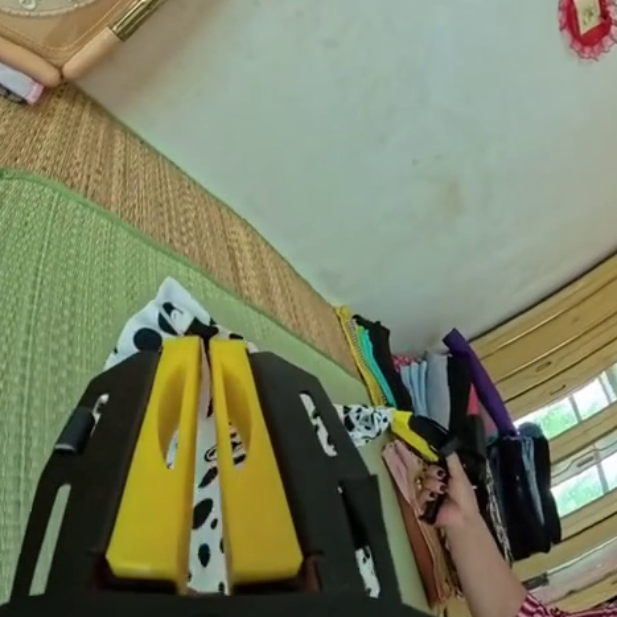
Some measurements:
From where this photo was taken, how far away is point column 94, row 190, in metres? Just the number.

0.417

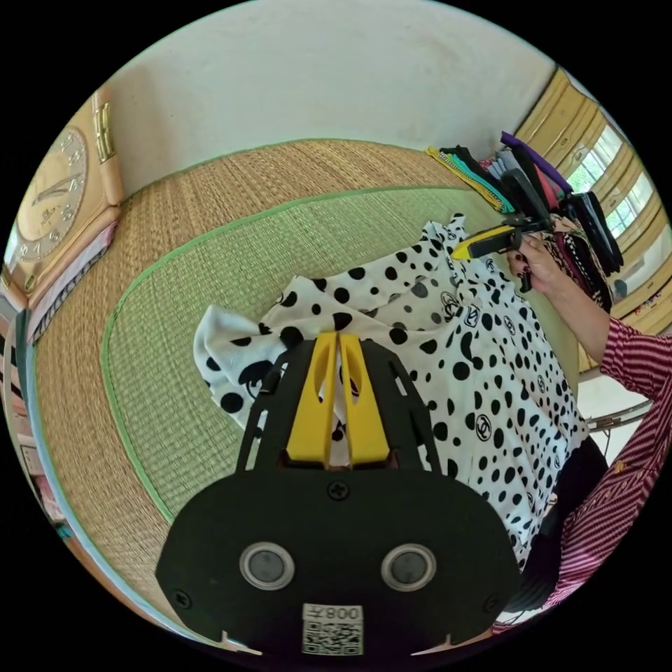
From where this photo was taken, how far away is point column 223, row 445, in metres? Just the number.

0.148

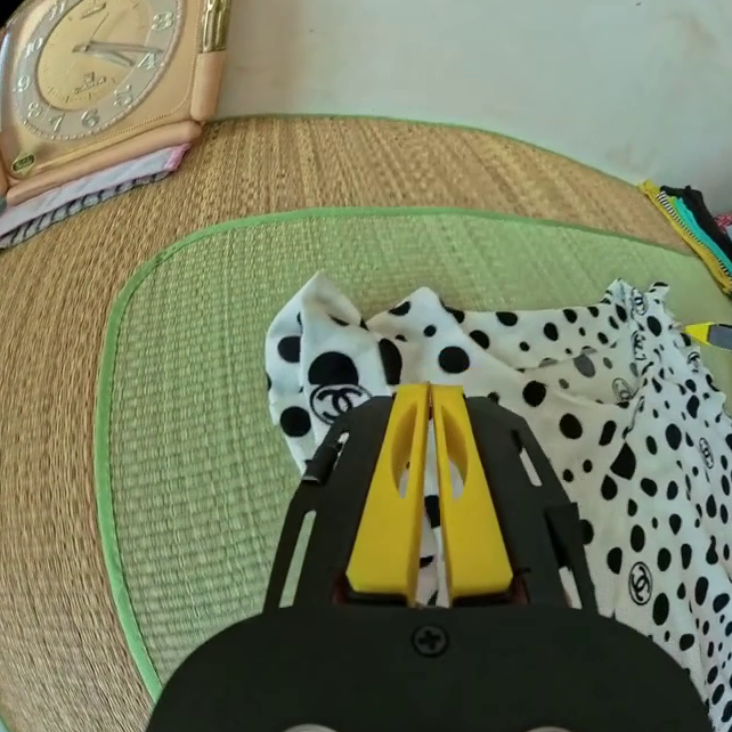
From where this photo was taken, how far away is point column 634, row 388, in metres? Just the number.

0.257

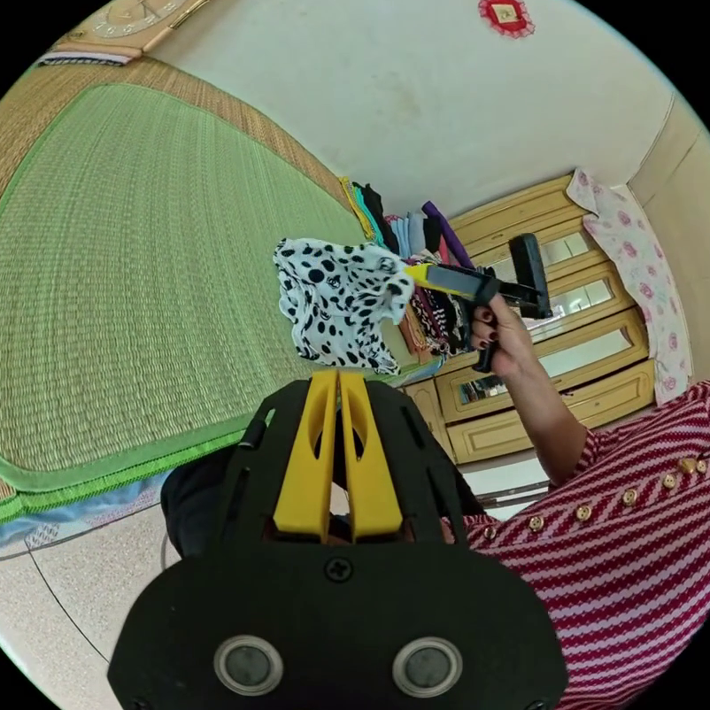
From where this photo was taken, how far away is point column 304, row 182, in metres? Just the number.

0.745

